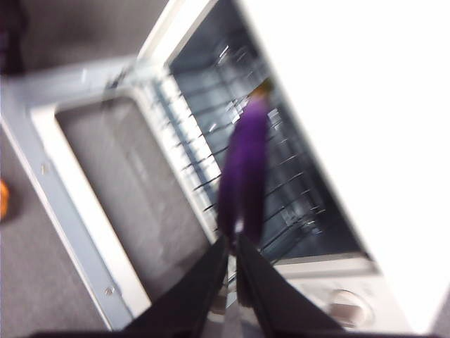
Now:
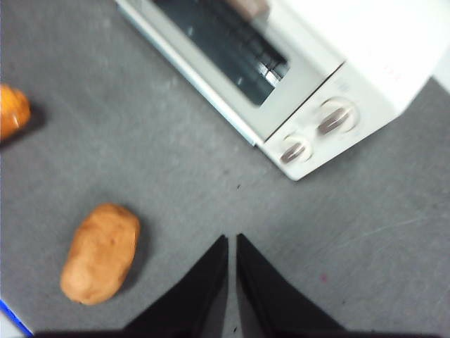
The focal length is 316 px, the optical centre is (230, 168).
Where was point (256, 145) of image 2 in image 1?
hidden
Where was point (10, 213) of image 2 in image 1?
out of view
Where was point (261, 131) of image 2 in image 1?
hidden
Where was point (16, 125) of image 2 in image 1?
out of view
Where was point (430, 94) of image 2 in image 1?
hidden
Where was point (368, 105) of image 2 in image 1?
[389, 318]
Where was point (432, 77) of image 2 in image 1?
hidden
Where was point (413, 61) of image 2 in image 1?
[437, 274]
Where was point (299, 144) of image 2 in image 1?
hidden
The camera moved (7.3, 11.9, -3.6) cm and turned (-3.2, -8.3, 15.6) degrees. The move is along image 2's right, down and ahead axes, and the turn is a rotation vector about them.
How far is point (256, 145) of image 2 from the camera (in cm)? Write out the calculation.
Match in image 1: hidden, so can't triangulate
Depth ≈ 44.9 cm
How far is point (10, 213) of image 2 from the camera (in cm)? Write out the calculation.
Match in image 1: out of view, so can't triangulate
Depth ≈ 31.2 cm
